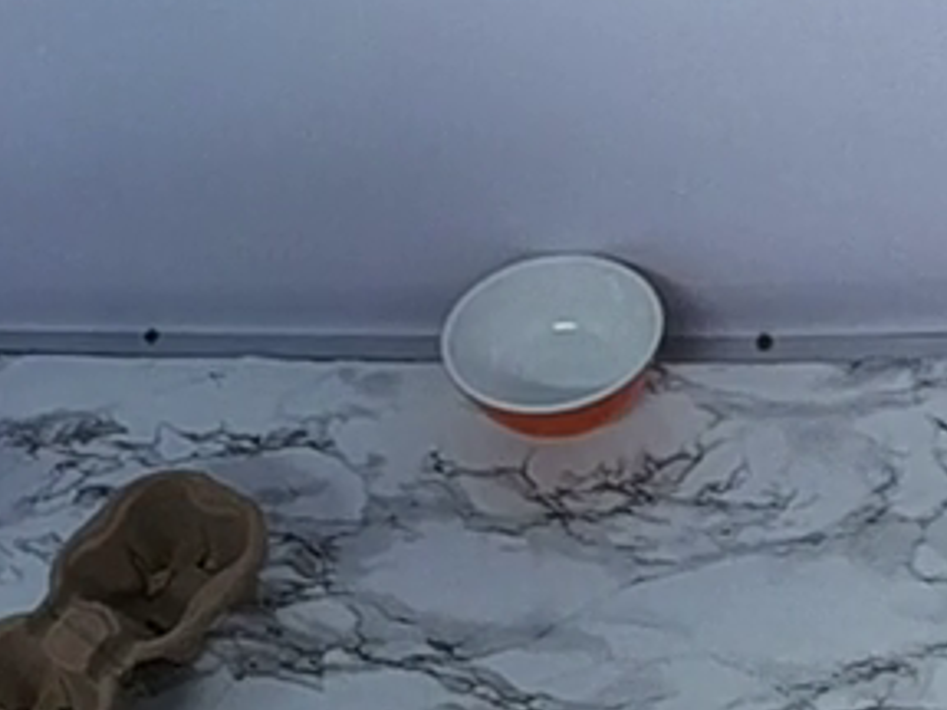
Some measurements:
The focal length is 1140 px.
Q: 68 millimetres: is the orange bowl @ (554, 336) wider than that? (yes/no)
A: yes
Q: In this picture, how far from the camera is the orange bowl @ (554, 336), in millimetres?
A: 621 millimetres from the camera.
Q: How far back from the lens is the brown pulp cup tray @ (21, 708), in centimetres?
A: Roughly 53.7 centimetres.
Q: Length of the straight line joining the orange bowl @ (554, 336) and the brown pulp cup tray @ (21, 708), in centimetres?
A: The distance is about 35.0 centimetres.
